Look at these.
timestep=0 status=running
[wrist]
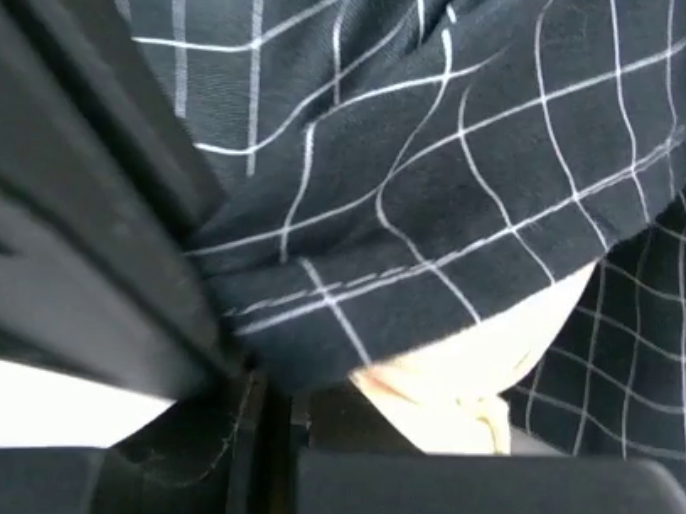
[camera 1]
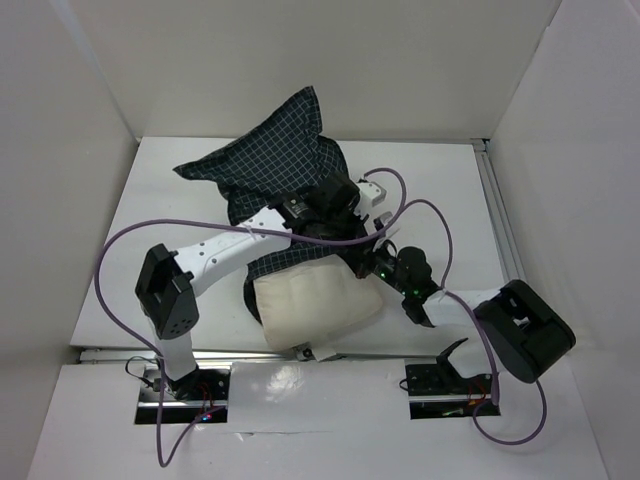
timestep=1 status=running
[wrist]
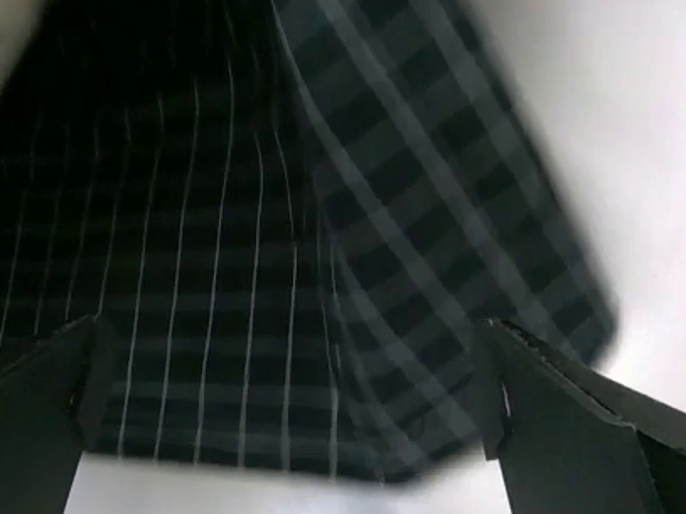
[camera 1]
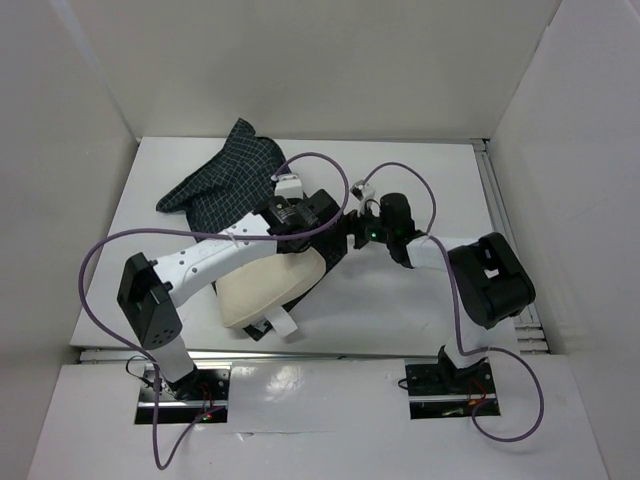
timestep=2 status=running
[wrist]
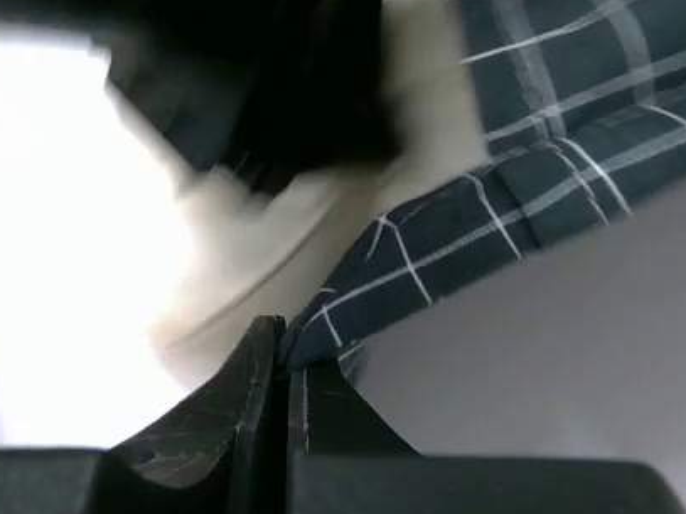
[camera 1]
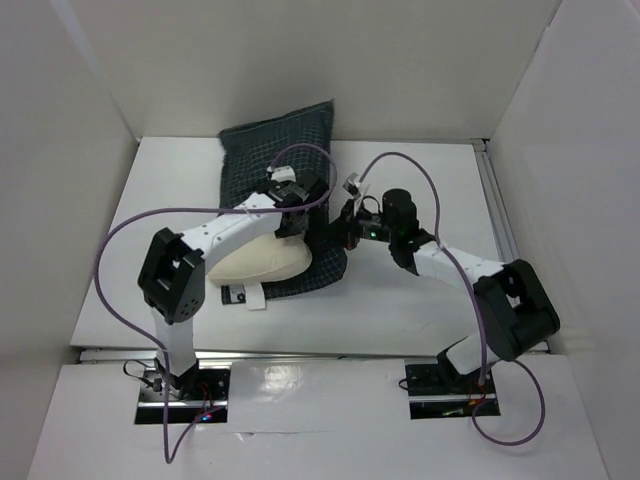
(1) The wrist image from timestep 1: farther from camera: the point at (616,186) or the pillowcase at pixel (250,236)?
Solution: Comparing how far the point at (616,186) and the pillowcase at pixel (250,236) are from the camera, the farther is the pillowcase at pixel (250,236).
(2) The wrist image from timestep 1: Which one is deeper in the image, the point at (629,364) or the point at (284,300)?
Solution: Of the two, the point at (284,300) and the point at (629,364), the farther is the point at (284,300).
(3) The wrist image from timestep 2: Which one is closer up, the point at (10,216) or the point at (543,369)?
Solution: Between the point at (543,369) and the point at (10,216), the nearer to the camera turns out to be the point at (543,369).
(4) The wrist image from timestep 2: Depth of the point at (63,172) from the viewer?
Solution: The photo places the point at (63,172) at a depth of 434 millimetres.
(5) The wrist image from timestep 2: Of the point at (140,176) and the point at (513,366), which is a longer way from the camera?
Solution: Measured from the camera, the farther of the point at (140,176) and the point at (513,366) is the point at (140,176).
